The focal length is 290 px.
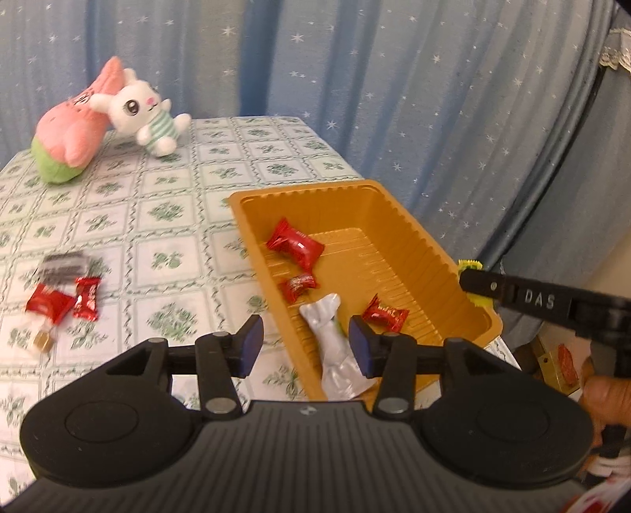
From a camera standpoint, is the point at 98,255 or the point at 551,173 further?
the point at 551,173

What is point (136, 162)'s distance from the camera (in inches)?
18.09

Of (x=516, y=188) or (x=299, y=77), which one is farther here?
(x=516, y=188)

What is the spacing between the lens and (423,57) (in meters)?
0.644

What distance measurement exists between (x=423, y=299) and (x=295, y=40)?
67.6cm

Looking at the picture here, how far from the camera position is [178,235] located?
351 mm

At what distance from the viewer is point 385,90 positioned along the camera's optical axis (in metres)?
0.733

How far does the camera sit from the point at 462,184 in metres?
1.041

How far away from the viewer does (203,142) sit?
0.541 m

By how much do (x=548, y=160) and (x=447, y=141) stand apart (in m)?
0.437

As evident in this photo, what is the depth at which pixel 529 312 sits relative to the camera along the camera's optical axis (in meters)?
0.121

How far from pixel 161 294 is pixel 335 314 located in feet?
0.602

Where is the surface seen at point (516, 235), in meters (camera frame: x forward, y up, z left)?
(1.021, 0.059, -0.882)

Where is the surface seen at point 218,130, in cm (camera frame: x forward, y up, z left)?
(59.5, 26.3, 19.7)

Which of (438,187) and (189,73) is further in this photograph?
(438,187)

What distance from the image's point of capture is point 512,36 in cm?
59.1

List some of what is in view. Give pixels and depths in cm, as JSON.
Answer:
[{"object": "orange tray", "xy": [442, 253], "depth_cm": 31.8}, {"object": "large red candy", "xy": [295, 244], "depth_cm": 33.7}, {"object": "silver wrapper", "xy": [335, 351], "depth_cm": 25.1}, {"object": "dark wrapped snack", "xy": [65, 264], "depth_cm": 26.0}, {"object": "white bunny plush", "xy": [146, 109], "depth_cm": 41.3}]

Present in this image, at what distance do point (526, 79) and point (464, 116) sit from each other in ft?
1.003
